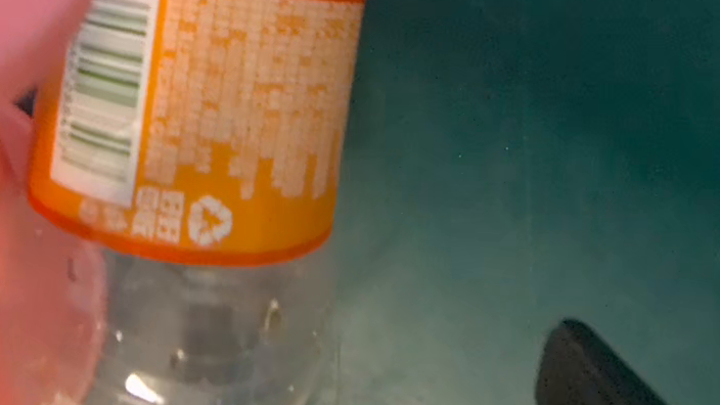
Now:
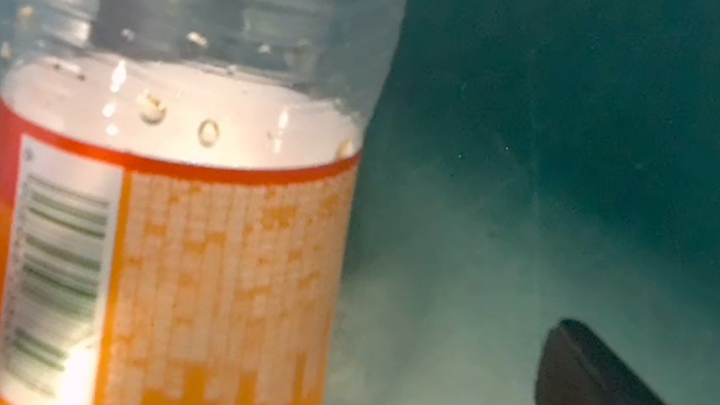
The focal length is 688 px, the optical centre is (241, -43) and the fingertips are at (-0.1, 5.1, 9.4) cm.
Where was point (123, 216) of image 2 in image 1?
[161, 16]
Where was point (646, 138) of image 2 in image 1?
[614, 5]
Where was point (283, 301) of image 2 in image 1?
[295, 100]
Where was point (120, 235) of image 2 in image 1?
[158, 32]
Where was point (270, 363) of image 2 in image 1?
[284, 154]
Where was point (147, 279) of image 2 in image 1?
[181, 68]
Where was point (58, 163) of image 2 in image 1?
out of view
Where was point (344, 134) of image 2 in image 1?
out of view
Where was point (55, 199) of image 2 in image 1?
[106, 8]
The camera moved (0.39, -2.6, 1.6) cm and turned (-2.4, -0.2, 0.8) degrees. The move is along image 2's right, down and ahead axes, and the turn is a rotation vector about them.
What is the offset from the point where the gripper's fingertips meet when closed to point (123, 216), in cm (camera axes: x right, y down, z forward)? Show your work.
Same point in image 1: (161, 16)
Lens distortion: small
With the camera's turn undone = (161, 16) rotated by (2.4, 0.2, -0.8) degrees = (164, -12)
Shift in y = -12 - 216 = -228 px
Pixels from centre = -12 - (-43) = 31 px
Depth = (focal length * move down - pixels from centre * move ahead) / shift = (688 * (-2.6) - 31 * 1.6) / (-228) = (-1788.8 - 49.6) / (-228) = -1838.4 / (-228) = 8.1 cm
Right of the camera ~ -1.4 cm
Down from the camera ~ 2.8 cm
From the fingertips = (right, down, depth) - fingertips = (-1.4, 2.8, 8.1) - (-0.1, 5.1, 9.4) = (-1.3, -2.3, -1.3) cm
If I closed now, would that point be between the fingertips? no
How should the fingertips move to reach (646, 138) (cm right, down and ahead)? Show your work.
Same point in image 1: (614, 5)
Lens distortion: small
With the camera's turn undone = (614, 5) rotated by (2.4, 0.2, -0.8) degrees = (617, -29)
Shift in y = -29 - 138 = -167 px
Pixels from centre = -29 - (-43) = 14 px
Depth = (focal length * move down - pixels from centre * move ahead) / shift = (688 * (-2.6) - 14 * 1.6) / (-167) = (-1788.8 - 22.4) / (-167) = -1811.2 / (-167) = 10.8 cm
Right of the camera ~ 6.4 cm
Down from the camera ~ 2.6 cm
From the fingertips = (right, down, depth) - fingertips = (6.4, 2.6, 10.8) - (-0.1, 5.1, 9.4) = (6.5, -2.5, 1.4) cm
If I closed now, would that point be between the fingertips? no
